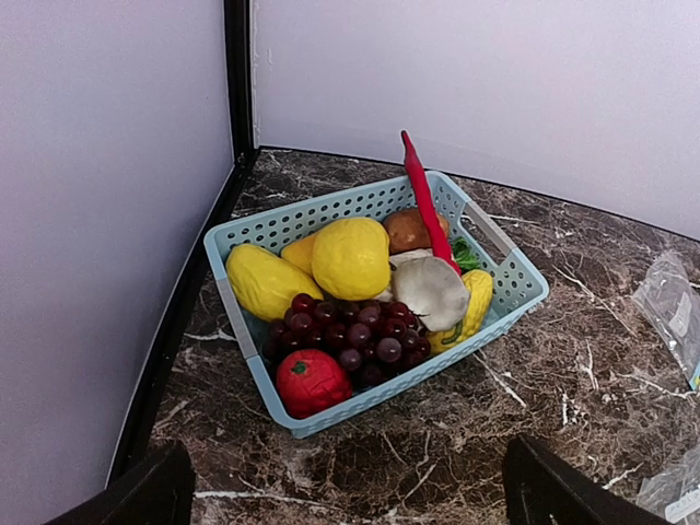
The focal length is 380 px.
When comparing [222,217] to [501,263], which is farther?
[222,217]

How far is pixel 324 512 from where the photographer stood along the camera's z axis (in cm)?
27.0

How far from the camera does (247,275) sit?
344 millimetres

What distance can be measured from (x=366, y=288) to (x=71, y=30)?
0.31 m

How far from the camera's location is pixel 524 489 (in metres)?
0.08

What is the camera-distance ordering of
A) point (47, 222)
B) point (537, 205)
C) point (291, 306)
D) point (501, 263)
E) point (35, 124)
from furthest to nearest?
point (537, 205)
point (501, 263)
point (291, 306)
point (47, 222)
point (35, 124)

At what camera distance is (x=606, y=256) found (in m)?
0.51

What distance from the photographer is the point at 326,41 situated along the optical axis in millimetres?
476

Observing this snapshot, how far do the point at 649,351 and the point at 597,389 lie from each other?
13.8 centimetres

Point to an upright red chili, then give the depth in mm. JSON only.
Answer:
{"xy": [424, 197], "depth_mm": 400}

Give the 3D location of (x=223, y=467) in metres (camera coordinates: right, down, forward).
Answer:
(-0.103, 0.178, 0.286)

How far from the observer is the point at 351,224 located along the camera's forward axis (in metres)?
0.33

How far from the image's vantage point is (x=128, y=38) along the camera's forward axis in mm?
248

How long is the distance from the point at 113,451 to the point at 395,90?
59.4cm

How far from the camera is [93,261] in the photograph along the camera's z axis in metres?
0.27

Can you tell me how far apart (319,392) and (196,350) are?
0.494 feet

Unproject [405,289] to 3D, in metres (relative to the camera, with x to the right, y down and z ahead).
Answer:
(0.061, 0.024, 0.351)

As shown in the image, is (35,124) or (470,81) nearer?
(35,124)
